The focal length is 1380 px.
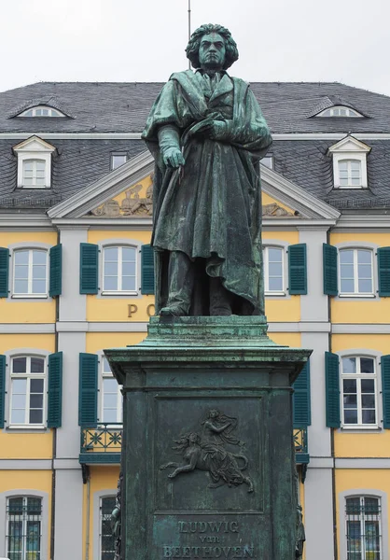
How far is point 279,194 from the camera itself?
3481 cm

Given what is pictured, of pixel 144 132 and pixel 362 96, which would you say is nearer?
pixel 144 132

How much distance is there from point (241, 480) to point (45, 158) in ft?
94.4

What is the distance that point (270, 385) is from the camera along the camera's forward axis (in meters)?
8.62

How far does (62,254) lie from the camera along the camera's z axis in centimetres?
3453

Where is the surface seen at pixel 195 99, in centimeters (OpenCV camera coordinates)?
(0, -124, 952)

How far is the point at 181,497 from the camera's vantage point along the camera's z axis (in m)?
8.42

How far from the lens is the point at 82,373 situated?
111 feet

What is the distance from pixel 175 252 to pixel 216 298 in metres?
0.41

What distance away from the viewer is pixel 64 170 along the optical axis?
3659 cm

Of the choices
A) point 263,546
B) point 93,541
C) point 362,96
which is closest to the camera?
point 263,546

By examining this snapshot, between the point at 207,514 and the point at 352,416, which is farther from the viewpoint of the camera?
the point at 352,416

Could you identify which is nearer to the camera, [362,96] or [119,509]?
[119,509]

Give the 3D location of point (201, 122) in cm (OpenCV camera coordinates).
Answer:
(5, -107, 939)

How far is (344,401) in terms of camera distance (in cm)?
3416

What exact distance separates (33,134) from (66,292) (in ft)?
16.1

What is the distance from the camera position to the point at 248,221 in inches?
369

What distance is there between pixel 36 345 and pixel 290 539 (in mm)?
26632

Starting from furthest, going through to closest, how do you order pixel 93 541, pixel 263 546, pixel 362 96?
1. pixel 362 96
2. pixel 93 541
3. pixel 263 546

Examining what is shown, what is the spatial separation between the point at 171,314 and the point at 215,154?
1.18 metres

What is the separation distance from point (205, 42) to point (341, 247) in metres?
25.5

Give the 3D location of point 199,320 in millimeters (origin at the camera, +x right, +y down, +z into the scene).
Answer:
(27, 263, 8977)

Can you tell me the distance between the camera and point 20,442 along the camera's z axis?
34.0 m
